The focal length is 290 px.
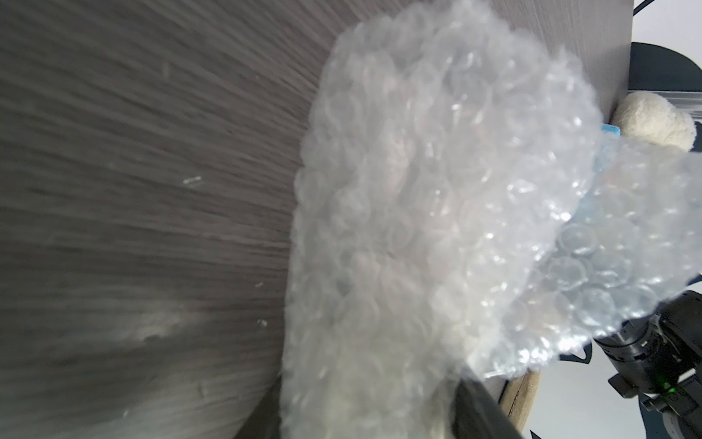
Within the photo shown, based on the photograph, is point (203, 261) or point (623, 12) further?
point (623, 12)

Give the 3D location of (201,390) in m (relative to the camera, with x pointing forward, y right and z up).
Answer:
(0.095, -0.047, -0.051)

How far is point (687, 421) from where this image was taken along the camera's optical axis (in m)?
0.26

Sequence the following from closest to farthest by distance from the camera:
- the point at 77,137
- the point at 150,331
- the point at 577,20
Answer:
the point at 77,137, the point at 150,331, the point at 577,20

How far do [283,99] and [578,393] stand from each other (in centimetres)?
67.3

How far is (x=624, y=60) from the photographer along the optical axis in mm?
426

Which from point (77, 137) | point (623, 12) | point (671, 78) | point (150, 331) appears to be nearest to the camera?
point (77, 137)

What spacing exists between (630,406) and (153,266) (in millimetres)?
691

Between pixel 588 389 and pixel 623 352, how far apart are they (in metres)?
0.27

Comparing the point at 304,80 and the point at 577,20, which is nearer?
the point at 304,80

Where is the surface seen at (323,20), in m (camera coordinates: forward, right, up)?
(0.081, -0.007, 0.052)

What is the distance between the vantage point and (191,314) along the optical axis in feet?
0.28

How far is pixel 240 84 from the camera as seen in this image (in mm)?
74

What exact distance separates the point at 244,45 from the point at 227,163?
0.03 metres

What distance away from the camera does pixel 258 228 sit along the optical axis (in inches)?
3.54

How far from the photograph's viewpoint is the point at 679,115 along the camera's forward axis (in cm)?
37.8

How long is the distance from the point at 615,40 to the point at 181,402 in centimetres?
52.8

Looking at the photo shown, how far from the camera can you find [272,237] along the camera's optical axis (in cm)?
9.4

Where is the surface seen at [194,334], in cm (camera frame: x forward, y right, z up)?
(8.8, -4.6, -3.1)

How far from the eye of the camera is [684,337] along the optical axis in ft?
0.94

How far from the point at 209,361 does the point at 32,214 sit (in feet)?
0.19

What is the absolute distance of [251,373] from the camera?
106 mm
